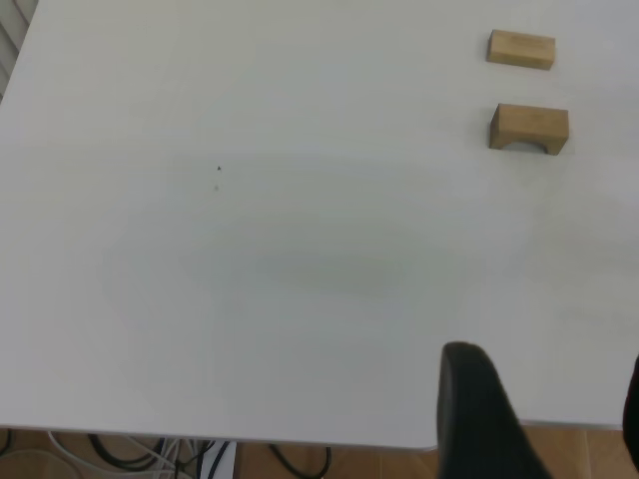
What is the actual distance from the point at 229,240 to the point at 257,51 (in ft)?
0.688

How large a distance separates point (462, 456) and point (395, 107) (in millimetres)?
524

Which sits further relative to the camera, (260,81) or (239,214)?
(260,81)

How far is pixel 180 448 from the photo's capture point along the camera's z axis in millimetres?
1298

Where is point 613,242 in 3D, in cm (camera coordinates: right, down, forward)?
(24.2, -0.3, 51.9)

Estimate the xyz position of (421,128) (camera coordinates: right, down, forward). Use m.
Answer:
(0.089, -0.111, 0.570)

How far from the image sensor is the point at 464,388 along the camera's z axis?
0.103m

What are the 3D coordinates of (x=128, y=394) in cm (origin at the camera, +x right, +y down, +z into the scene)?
(-14.9, 11.2, 46.4)

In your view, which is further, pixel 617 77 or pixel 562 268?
pixel 617 77

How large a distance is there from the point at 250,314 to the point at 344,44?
0.296 m

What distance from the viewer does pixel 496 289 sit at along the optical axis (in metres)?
0.500

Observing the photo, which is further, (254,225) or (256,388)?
(254,225)

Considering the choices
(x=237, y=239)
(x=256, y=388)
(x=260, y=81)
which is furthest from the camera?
(x=260, y=81)

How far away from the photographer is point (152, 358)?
0.475 m

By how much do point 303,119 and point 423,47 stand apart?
0.483 feet

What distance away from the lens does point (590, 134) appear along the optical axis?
0.567m

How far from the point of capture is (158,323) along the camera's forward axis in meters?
0.487

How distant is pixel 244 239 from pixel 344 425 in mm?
174

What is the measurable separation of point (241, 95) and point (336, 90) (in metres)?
0.092

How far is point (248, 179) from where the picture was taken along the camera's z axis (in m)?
0.545

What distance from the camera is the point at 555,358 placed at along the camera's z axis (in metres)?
0.477

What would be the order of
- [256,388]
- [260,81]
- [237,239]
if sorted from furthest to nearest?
[260,81] > [237,239] > [256,388]

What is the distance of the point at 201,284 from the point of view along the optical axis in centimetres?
50.1
